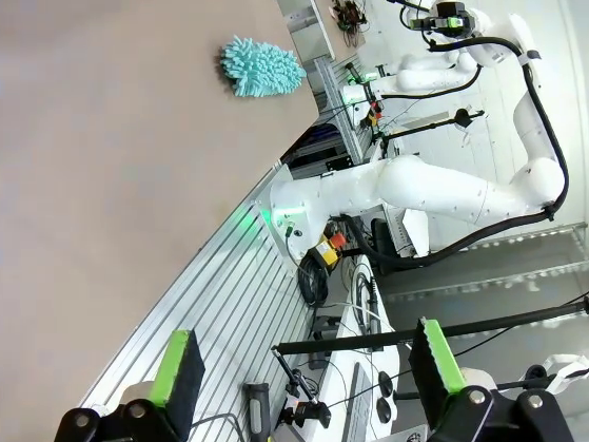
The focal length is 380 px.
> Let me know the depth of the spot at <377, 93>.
2103 mm
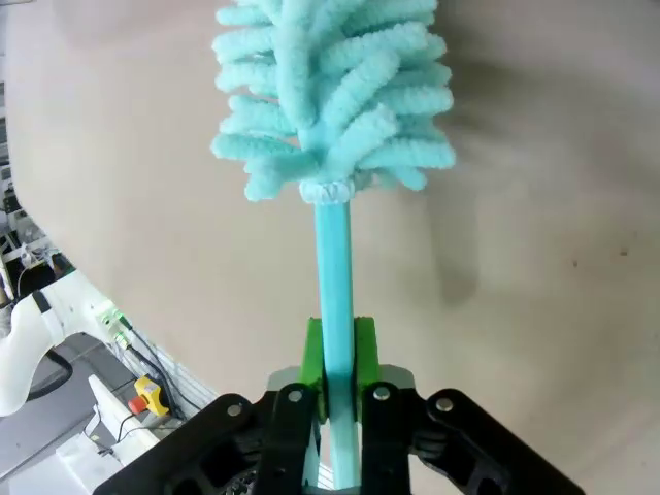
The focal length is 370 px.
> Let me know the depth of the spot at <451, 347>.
203 mm
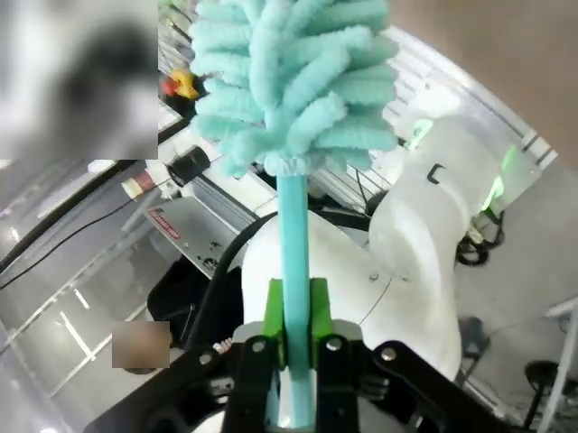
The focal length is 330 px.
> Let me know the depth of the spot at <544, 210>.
1053 mm
